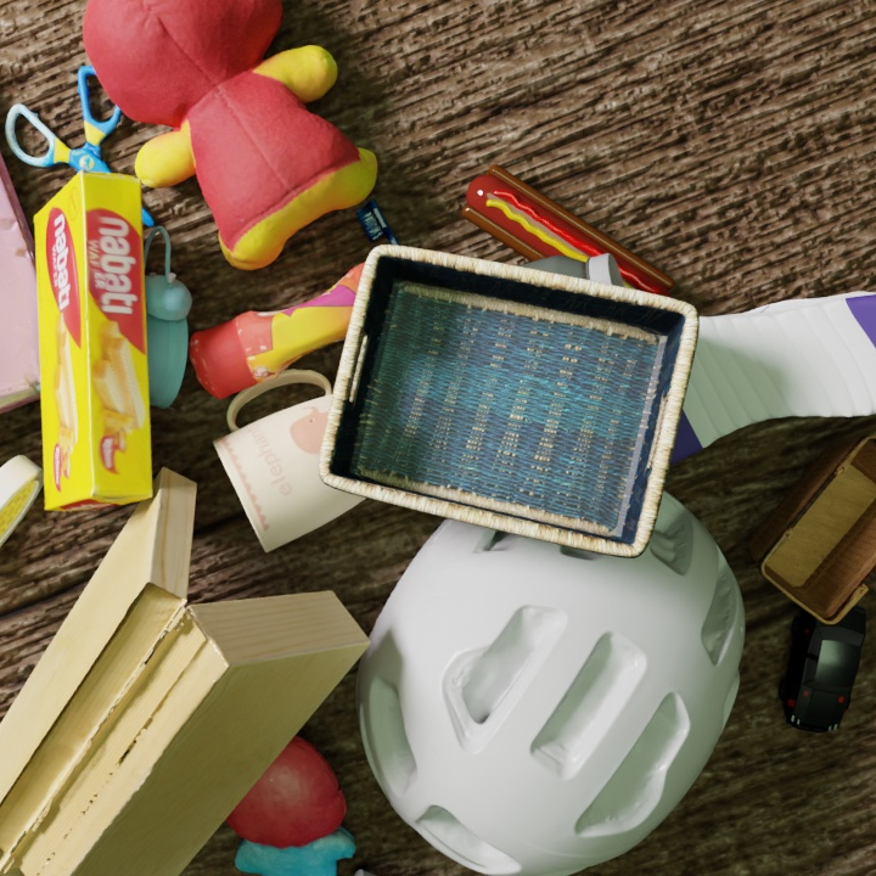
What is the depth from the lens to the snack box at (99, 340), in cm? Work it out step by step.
Edge pixels: (84, 173), (99, 506)
Actual size across the view ≈ 21.0 cm
Size in the image = √((99 - 84)² + (506 - 173)²) = 333 px
Focal length ≈ 1120 px
Distance from the camera = focal length · actual size / size in the image = 1120 · 21.0 / 333 = 70.6 cm
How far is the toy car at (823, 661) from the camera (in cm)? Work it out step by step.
Edge pixels: (853, 608), (828, 731)
Actual size across the view ≈ 8.4 cm
Size in the image = √((853 - 828)² + (731 - 608)²) = 126 px
Distance from the camera = focal length · actual size / size in the image = 1120 · 8.4 / 126 = 74.7 cm
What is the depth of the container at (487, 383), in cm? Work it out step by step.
Edge pixels: (341, 357), (677, 431)
Actual size across the view ≈ 19.9 cm
Size in the image = √((677 - 341)² + (431 - 357)²) = 344 px
Distance from the camera = focal length · actual size / size in the image = 1120 · 19.9 / 344 = 64.8 cm
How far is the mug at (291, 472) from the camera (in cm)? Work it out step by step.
Edge pixels: (258, 382), (326, 524)
Actual size across the view ≈ 10.4 cm
Size in the image = √((326 - 258)² + (524 - 382)²) = 157 px
Distance from the camera = focal length · actual size / size in the image = 1120 · 10.4 / 157 = 74.2 cm
